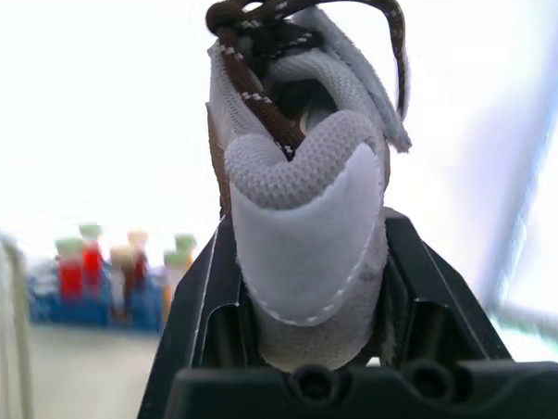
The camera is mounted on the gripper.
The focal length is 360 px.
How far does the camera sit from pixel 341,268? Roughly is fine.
61 millimetres
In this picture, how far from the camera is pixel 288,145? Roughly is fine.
69 millimetres
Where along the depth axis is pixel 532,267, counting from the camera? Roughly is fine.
793 millimetres
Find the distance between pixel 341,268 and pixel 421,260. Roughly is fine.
19 millimetres
